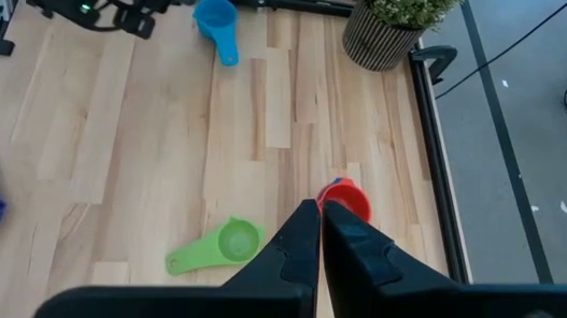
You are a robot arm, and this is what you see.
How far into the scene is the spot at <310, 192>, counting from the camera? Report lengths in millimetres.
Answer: 560 millimeters.
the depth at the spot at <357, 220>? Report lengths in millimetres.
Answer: 89 millimeters.
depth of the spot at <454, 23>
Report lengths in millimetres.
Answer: 2144 millimeters.
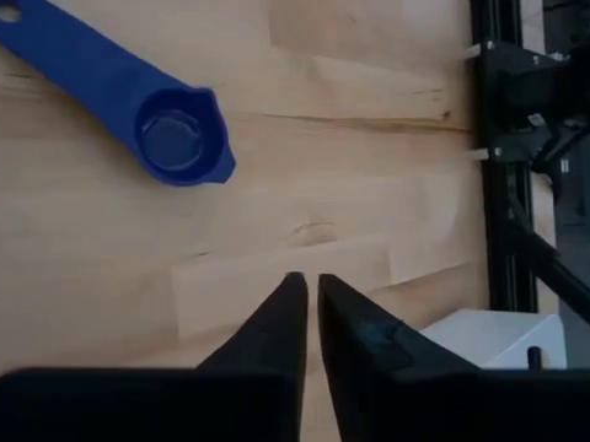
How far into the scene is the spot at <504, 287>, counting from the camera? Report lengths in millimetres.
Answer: 439 millimeters.
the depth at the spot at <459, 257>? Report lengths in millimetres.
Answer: 410 millimeters.
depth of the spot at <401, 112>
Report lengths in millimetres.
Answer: 355 millimeters.
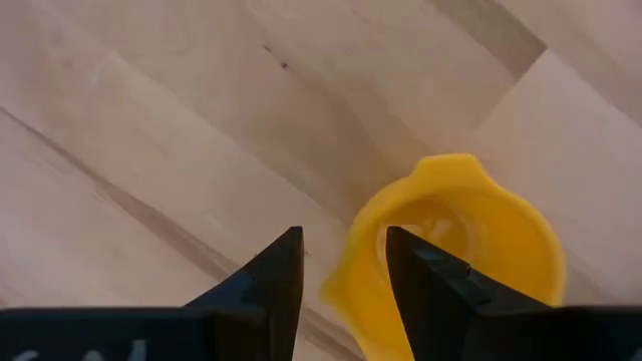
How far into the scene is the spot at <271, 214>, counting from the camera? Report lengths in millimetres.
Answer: 131 millimeters.
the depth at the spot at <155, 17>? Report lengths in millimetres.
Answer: 116 millimeters.
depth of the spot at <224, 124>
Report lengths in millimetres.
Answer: 123 millimeters.
